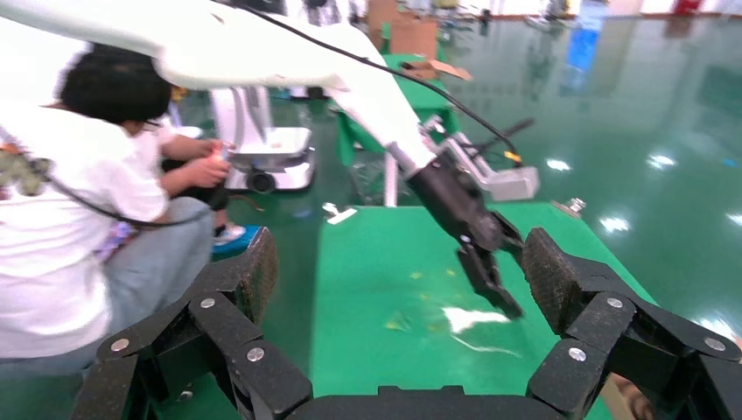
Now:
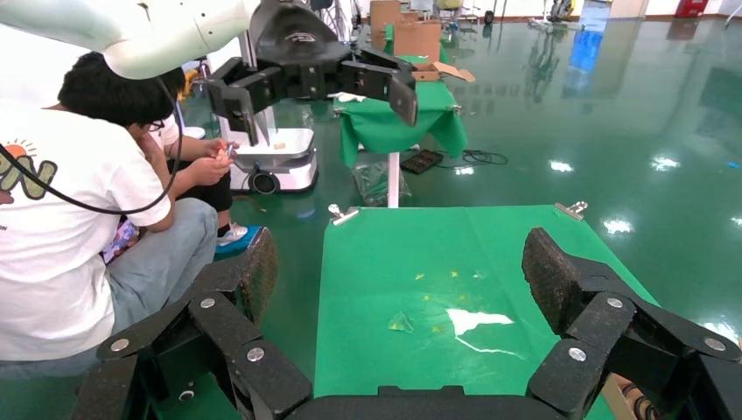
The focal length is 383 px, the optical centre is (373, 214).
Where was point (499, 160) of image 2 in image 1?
[496, 158]
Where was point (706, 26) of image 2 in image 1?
[702, 24]
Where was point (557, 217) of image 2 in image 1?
[554, 215]
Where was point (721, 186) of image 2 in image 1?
[717, 184]
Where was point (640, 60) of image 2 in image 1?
[637, 59]
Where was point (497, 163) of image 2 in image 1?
[494, 161]
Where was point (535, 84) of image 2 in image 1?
[532, 82]
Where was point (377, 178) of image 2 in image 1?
[375, 177]
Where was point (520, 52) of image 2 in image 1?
[517, 50]
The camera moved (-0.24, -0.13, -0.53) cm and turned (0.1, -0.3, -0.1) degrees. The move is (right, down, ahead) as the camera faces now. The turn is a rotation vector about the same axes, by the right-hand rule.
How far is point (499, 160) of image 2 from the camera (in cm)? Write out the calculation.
Same point in image 1: (496, 158)
Lens distortion: small
Without the rotation = (496, 158) rotated by (-0.1, 0.3, 0.1) degrees = (498, 159)
Disparity in x = 498 − 499 = -1 px, too small to triangulate
Depth ≈ 221.1 cm
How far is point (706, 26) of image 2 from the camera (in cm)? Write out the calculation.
Same point in image 1: (702, 24)
Lens distortion: small
Without the rotation = (702, 24) rotated by (-0.1, 0.3, 0.1) degrees = (706, 25)
Disparity in y = 25 − 26 = -1 px, too small to triangulate
Depth ≈ 458.7 cm
